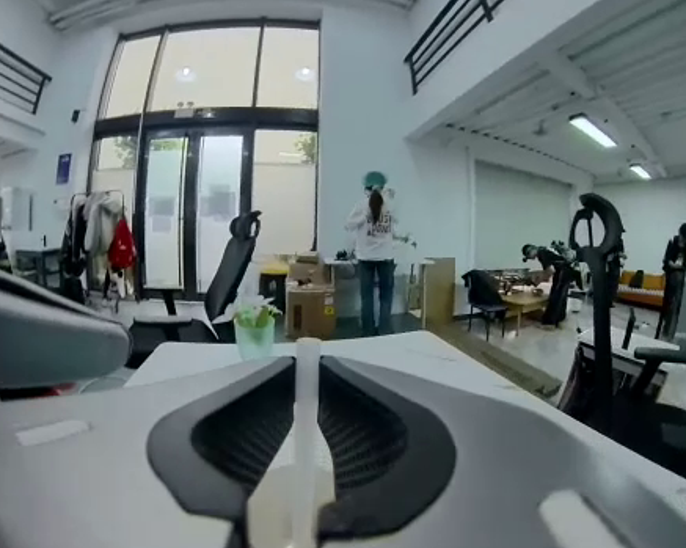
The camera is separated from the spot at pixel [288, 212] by 3.01 m.
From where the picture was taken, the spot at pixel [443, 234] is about 3.19 m away.
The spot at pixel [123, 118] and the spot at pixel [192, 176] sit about 1.54 m from each other.
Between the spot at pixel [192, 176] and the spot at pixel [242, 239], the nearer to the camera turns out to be the spot at pixel [242, 239].
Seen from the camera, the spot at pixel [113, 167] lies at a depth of 2.24 m.
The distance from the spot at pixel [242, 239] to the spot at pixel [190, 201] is 2.23 m.
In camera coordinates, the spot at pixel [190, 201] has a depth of 2.64 m.
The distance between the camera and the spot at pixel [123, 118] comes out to 2.08 m.
